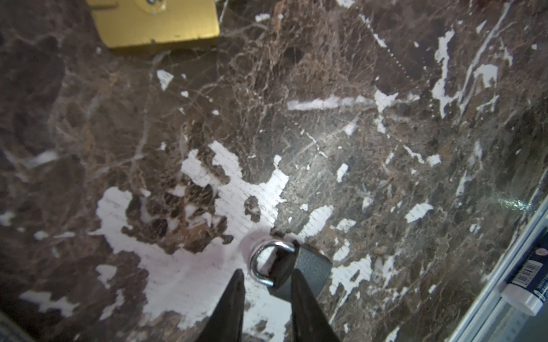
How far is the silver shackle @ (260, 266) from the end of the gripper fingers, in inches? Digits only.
0.8
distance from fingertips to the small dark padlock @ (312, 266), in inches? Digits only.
1.3
